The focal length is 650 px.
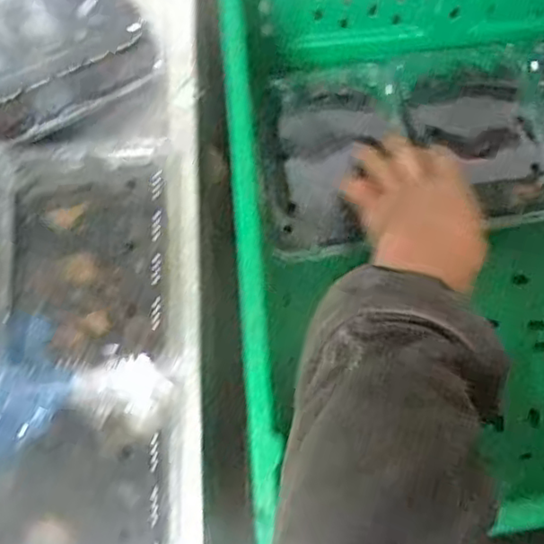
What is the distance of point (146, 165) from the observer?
1.576 feet

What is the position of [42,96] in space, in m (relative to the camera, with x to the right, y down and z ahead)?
(-0.162, -0.124, 0.456)

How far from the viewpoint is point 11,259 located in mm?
430

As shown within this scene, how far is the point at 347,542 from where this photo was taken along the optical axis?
21.5 cm

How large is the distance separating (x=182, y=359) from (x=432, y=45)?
1.190 feet

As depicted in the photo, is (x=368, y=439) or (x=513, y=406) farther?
(x=513, y=406)

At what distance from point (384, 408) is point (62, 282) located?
264mm

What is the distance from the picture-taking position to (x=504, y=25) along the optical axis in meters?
0.568

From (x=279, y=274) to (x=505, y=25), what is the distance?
0.308 meters

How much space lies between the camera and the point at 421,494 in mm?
230

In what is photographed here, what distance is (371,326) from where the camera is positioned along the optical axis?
30.2 cm

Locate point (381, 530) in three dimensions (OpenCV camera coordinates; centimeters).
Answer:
(3.5, 8.1, 21.7)

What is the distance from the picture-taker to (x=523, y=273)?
56.0 cm

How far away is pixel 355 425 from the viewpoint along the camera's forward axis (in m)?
0.253

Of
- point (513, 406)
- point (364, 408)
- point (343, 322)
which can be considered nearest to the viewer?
point (364, 408)

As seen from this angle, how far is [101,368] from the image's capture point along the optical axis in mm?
451

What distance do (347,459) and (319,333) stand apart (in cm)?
9.6

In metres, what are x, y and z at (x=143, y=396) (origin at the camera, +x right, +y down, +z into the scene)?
(-0.084, 0.080, 0.445)

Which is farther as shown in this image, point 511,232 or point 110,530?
point 511,232

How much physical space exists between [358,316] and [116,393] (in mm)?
208

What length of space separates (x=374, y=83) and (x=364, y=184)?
0.156 meters

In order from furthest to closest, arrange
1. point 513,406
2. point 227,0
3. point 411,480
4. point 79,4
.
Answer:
point 513,406 > point 79,4 > point 227,0 > point 411,480

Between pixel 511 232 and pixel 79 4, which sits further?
pixel 511 232
